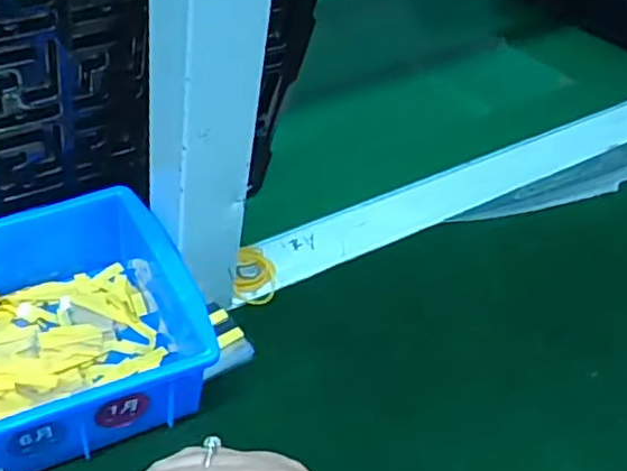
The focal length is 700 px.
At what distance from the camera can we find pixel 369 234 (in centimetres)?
51.7

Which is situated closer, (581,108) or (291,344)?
(291,344)

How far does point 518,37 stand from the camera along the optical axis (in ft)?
2.856

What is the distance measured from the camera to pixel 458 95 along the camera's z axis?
0.956 metres

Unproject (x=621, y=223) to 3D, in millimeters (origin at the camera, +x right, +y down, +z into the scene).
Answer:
(254, -6, 631)

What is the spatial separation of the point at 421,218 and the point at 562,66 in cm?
38.7

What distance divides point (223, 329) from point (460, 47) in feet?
2.090

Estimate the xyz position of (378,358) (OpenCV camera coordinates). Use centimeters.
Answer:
(3.9, 7.8, 43.9)

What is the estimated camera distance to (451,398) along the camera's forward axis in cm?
41.9

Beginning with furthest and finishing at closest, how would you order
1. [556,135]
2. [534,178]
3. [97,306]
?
[556,135] → [534,178] → [97,306]

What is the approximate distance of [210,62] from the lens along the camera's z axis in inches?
12.13

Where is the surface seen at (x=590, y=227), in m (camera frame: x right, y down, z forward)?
(0.226, -0.003, 0.620)

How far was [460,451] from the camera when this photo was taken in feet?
1.292

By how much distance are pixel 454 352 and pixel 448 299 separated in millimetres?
46

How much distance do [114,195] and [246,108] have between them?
0.354 ft

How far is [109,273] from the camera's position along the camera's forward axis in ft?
1.406

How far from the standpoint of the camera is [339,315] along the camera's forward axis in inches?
17.95

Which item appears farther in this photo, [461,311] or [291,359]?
[461,311]

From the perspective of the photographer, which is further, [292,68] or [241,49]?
[292,68]

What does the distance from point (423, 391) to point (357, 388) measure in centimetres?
3.9

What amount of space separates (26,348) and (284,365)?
6.04 inches

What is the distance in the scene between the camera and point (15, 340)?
14.83 inches

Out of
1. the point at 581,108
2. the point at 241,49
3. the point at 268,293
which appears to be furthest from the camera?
the point at 581,108
